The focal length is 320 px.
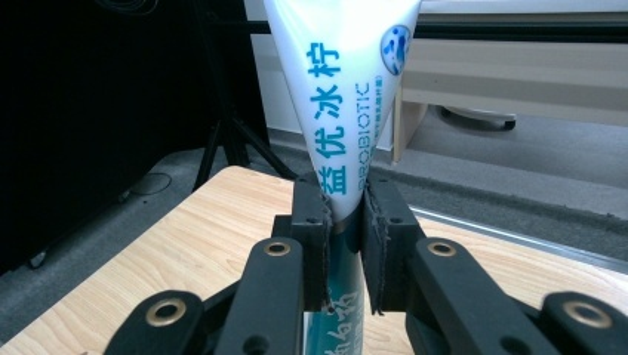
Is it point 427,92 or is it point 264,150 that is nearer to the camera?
point 427,92

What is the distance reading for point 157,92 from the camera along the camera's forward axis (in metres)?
1.353

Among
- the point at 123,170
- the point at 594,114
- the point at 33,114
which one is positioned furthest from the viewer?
the point at 123,170

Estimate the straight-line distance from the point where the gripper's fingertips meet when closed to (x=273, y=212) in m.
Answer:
0.400

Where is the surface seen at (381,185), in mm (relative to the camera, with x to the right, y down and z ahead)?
(20, 2, 95)

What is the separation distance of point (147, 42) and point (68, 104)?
37.0 centimetres

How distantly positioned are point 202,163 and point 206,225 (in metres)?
1.127

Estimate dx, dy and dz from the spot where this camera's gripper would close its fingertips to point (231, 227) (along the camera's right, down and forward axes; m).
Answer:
(-0.132, 0.069, 0.374)

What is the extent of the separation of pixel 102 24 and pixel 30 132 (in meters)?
0.433

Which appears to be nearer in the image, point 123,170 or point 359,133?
point 359,133

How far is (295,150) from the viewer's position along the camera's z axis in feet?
6.019

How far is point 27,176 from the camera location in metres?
1.071

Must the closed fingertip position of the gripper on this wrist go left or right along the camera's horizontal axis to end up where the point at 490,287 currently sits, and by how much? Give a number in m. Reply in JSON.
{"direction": "right", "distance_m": 0.023}

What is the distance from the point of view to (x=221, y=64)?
134.5 cm

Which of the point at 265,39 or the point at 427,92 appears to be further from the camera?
the point at 265,39

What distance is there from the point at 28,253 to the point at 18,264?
45mm

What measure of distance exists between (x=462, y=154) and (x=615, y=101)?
2.035 ft

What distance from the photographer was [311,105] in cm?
7.8

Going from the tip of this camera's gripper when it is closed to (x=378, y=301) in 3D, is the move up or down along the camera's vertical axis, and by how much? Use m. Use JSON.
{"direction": "down", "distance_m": 0.025}

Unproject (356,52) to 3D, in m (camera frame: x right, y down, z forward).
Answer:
(0.010, -0.028, 0.072)

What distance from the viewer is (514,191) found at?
1.368m

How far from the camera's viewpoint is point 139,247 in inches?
18.51

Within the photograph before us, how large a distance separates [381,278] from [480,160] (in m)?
1.683

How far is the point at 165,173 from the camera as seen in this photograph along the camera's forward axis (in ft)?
5.748

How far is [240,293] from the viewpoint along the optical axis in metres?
0.057

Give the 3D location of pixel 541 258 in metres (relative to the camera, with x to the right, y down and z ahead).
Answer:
(0.276, 0.098, 0.387)

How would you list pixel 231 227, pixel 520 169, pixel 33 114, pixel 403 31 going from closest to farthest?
pixel 403 31 < pixel 231 227 < pixel 33 114 < pixel 520 169
